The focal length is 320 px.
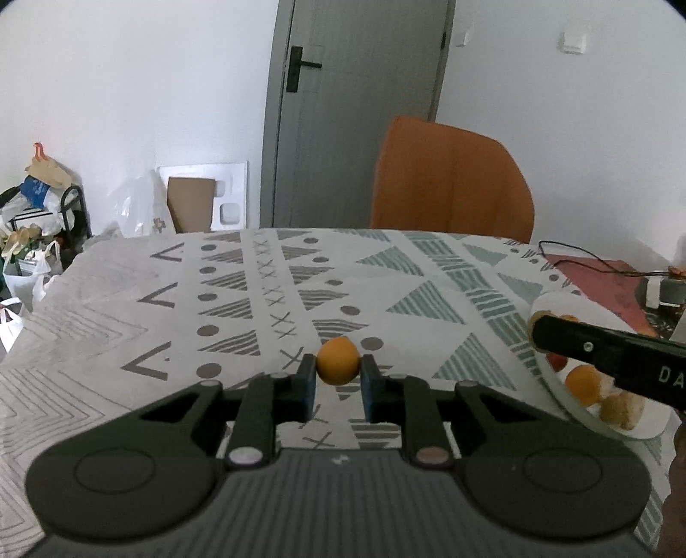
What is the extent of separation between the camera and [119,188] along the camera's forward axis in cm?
116.9

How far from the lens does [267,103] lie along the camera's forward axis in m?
1.28

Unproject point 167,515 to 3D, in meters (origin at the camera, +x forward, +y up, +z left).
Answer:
(0.038, -0.039, 0.030)

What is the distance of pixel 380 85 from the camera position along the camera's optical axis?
4.443 ft

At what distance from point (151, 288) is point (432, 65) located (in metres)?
1.71

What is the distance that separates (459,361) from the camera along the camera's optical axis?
0.825 ft

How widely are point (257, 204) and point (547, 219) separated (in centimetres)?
132.7

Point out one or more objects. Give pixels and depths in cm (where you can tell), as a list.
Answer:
- black cable (606, 267)
- small orange fruit (338, 359): 14.0 cm
- orange chair (450, 189): 72.2 cm
- grey door (352, 107): 139.5 cm
- plate (650, 423)
- rack (34, 223)

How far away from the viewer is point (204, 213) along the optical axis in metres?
1.45

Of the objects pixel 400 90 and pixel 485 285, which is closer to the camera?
pixel 485 285

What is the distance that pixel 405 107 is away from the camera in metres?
1.45

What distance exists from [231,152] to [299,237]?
4.078ft

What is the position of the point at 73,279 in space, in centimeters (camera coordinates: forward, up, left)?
(26.9, 0.8, 30.5)

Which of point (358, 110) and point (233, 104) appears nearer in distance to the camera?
point (233, 104)

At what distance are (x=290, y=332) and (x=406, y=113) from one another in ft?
5.20

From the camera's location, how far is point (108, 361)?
197mm

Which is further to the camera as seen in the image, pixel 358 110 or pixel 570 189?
pixel 358 110

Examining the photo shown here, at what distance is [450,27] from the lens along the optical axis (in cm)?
118.8
